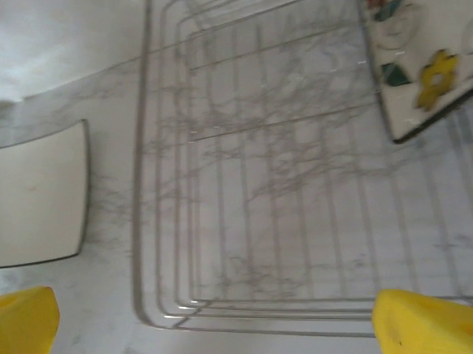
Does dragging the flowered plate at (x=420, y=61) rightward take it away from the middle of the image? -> yes
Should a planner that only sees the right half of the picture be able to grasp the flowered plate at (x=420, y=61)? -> yes
